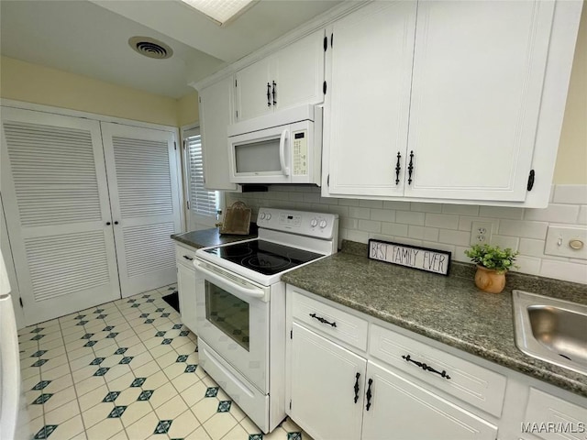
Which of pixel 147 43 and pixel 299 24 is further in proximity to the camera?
pixel 147 43

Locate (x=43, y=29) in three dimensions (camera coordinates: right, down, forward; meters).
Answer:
(-1.77, -1.35, 1.73)

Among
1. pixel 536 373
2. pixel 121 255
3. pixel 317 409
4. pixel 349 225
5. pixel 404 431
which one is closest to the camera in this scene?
pixel 536 373

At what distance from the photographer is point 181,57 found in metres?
2.17

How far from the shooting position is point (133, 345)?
2109mm

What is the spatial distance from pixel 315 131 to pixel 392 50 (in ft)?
1.60

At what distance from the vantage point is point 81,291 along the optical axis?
260 centimetres

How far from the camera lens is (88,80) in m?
2.44

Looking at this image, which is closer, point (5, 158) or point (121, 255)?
point (5, 158)

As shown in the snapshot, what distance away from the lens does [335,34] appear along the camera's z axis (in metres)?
1.25

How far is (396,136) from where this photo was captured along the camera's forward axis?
111cm

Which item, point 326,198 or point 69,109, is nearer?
point 326,198

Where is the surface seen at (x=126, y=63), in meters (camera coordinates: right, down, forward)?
(-1.52, -1.42, 2.22)

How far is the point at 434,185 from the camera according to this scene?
105 centimetres

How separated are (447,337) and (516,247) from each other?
27.1 inches

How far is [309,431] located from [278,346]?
0.47 metres

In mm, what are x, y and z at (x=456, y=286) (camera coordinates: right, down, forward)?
(765, 313, 1144)

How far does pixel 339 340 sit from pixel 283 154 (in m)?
0.99

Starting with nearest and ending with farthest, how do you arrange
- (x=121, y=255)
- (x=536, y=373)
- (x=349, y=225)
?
(x=536, y=373), (x=349, y=225), (x=121, y=255)

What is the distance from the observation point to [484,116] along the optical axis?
0.90 metres

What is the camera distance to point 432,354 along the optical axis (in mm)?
838

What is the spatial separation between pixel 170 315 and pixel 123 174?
1.64 meters

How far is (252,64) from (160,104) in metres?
1.87
